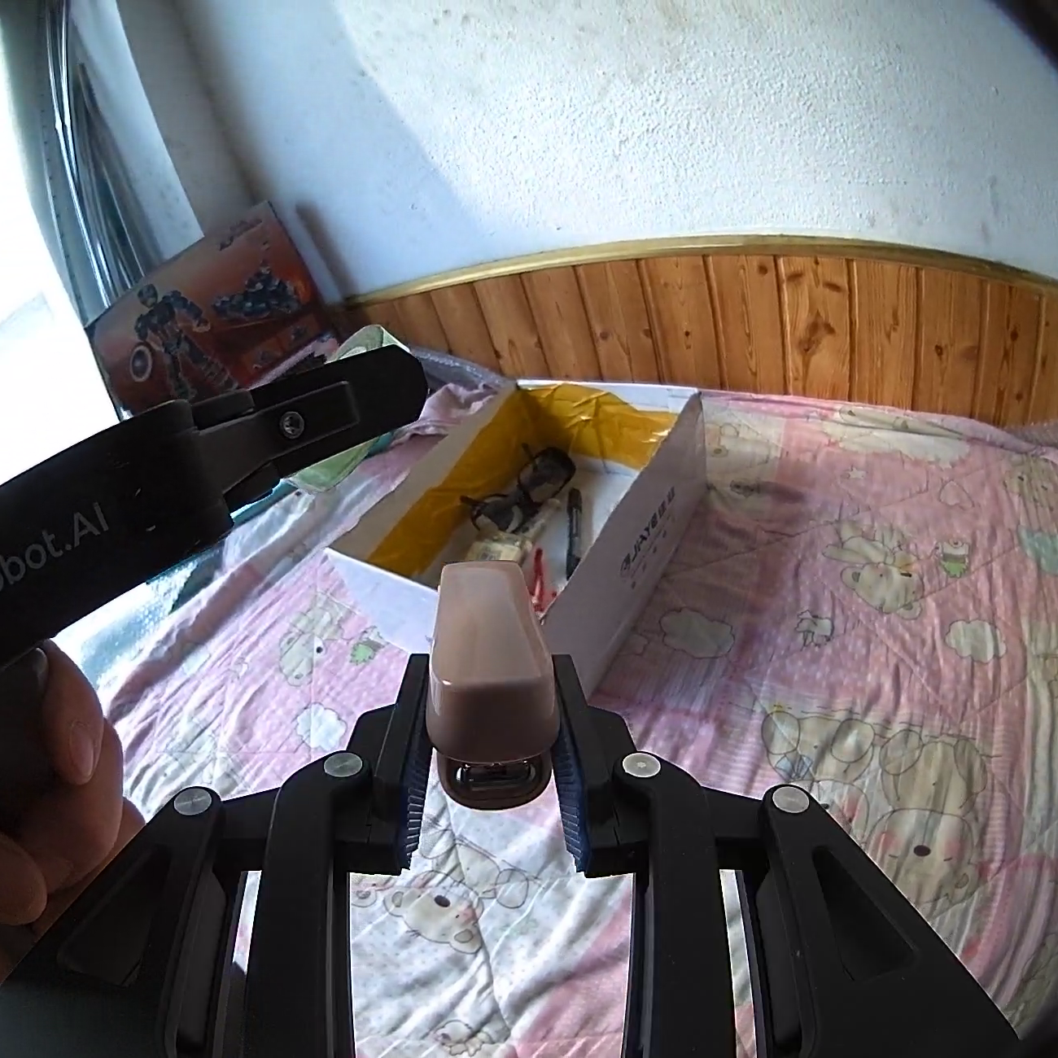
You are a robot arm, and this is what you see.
Is the width of the pinkish-brown stapler smaller than 9.4mm? Reply YES or NO.
NO
Determine if the box located at (655, 546) sits right or left of the pinkish-brown stapler in the picture.
right
Does moving the pinkish-brown stapler to where the box located at (655, 546) is mean moving it farther from the camera or closer to the camera?
farther
